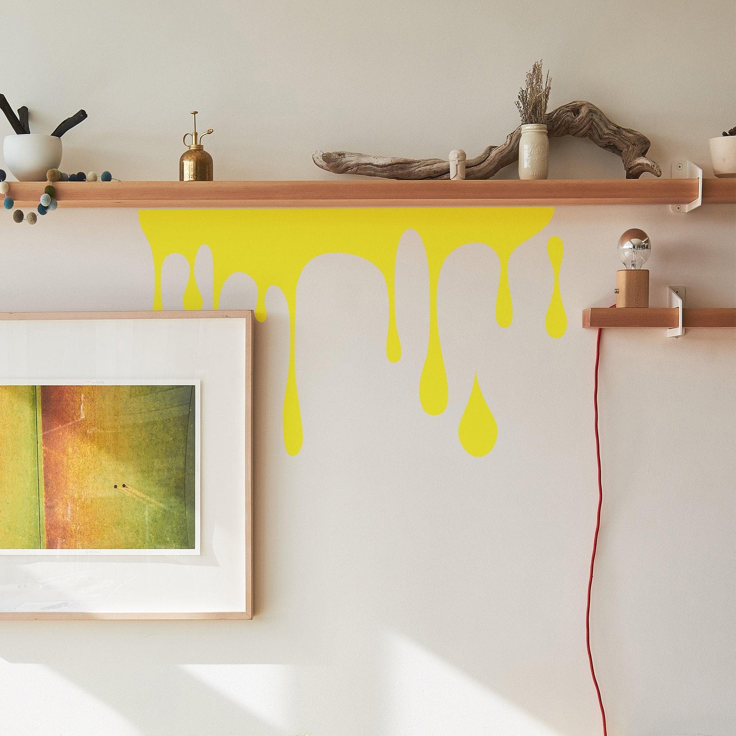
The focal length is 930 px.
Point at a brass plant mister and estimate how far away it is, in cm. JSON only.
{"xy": [195, 158], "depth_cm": 220.7}
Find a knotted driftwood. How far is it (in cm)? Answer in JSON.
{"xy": [506, 152], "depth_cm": 224.0}
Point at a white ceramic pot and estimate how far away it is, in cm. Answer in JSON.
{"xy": [534, 152], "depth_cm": 219.9}
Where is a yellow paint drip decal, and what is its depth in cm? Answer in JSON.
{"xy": [372, 243], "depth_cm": 231.1}
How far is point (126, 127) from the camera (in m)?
2.314
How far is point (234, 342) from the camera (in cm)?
229.6
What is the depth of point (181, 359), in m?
2.303
